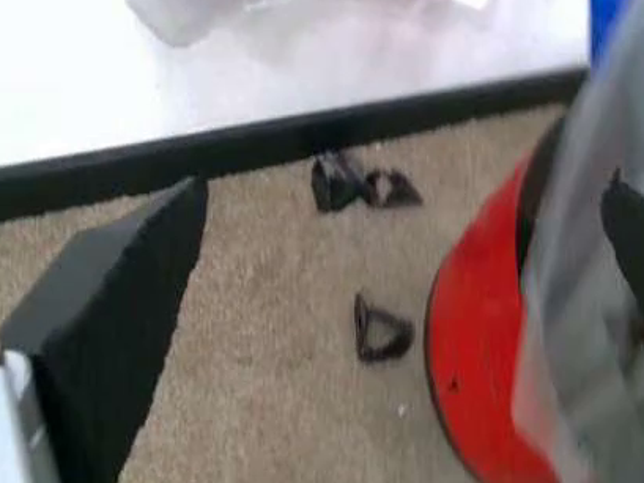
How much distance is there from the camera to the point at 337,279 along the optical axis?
0.535m

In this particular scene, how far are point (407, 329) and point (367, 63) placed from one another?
0.217 metres

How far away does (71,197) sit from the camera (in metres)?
0.501

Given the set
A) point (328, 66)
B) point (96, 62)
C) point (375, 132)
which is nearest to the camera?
point (96, 62)

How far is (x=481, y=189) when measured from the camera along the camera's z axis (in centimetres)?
62.8

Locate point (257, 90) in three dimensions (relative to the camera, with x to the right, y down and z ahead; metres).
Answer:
(-0.063, -0.114, 0.512)

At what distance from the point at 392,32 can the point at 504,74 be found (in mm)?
205

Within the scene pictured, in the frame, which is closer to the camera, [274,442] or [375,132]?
[274,442]

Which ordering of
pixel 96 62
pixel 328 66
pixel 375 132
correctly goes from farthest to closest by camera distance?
pixel 375 132, pixel 328 66, pixel 96 62

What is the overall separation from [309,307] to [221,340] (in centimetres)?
8.8

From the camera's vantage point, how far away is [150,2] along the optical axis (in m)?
0.320

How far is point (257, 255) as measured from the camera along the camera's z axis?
20.92 inches

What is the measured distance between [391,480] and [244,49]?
1.055 feet

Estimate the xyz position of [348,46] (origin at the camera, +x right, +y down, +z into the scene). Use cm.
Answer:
(2.9, -15.1, 51.9)

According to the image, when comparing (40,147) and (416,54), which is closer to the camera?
(40,147)

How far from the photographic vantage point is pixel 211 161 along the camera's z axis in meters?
0.542

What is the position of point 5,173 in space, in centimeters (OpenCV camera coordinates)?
(-27.4, -4.5, 46.3)

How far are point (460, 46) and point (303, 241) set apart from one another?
0.833ft

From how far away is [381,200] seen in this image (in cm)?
59.0

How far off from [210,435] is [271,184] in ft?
0.701

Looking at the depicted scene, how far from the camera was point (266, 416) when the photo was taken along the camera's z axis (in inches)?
18.21

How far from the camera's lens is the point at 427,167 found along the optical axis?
0.625 meters

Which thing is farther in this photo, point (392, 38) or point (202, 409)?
point (392, 38)
